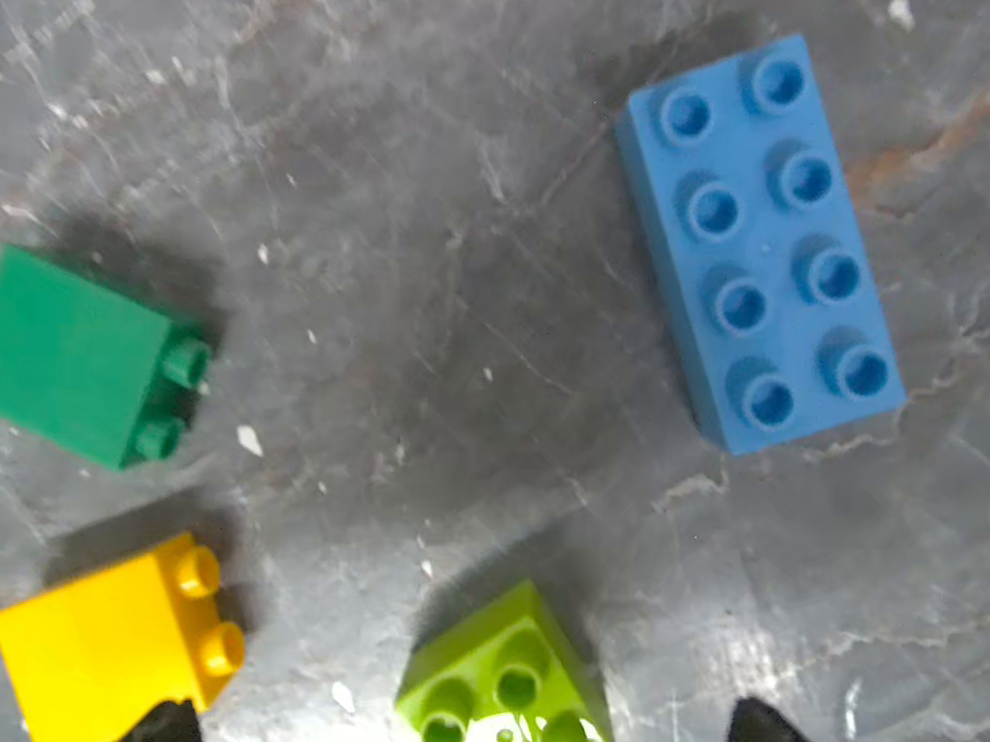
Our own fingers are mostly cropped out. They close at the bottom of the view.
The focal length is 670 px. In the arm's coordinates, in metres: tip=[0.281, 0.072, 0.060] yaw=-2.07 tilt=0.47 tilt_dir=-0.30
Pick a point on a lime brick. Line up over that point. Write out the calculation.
Lime brick: at (509, 721)
Where the gripper would land: (492, 637)
Gap right in the image ≈ 0.004 m
Gap up in the image ≈ -0.013 m
Image right, in the arm's axes = (cos(yaw), sin(yaw)) = (cos(-2.07), sin(-2.07)) = (-0.479, -0.878)
Image up, in the arm's axes = (-sin(yaw), cos(yaw)) = (0.878, -0.479)
Move = gap right × image right + gap up × image up = 0.004 × (-0.479, -0.878) + (-0.013) × (0.878, -0.479) = (-0.013, 0.003) m
Target = tip + move = (0.281, 0.072) + (-0.013, 0.003) = (0.268, 0.075) m
Distance to move = √((-0.013)² + 0.003²) = 0.013 m
Lined up before the move (within 0.02 m)? 0.013 < 0.02, so yes
